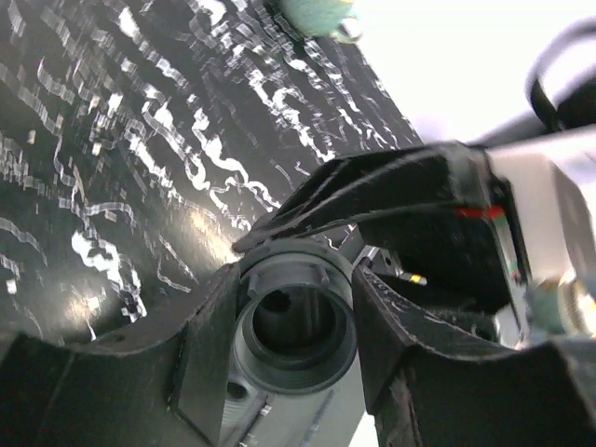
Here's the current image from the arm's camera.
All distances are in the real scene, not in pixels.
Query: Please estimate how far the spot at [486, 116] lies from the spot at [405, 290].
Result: 605 mm
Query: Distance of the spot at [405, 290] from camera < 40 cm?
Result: yes
